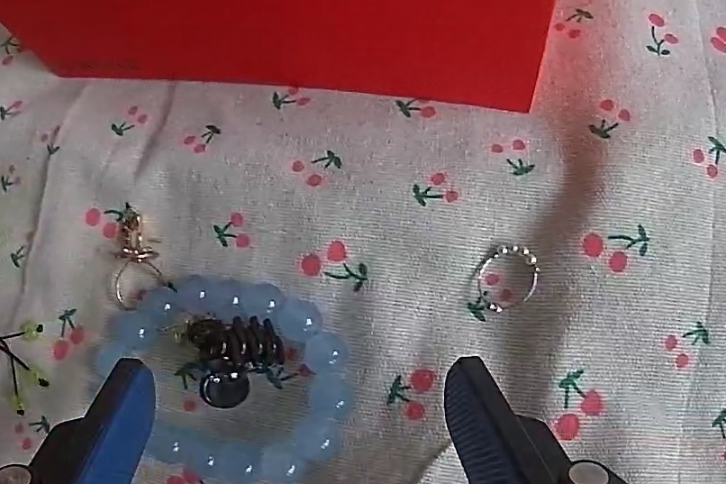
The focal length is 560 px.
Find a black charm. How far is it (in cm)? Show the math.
Pixel: (241, 347)
Endpoints: (203, 366), (283, 345)
Span in pixels = √((283 − 203)² + (366 − 345)²) = 83 px
Real span ≈ 2.3 cm
Distance = focal length × real span / span in pixels = 560 × 2.3 / 83 = 15.5 cm
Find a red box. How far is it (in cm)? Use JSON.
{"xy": [462, 38], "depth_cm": 12.8}
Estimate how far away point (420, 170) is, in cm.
15.2
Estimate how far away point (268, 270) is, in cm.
15.7
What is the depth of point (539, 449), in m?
0.08
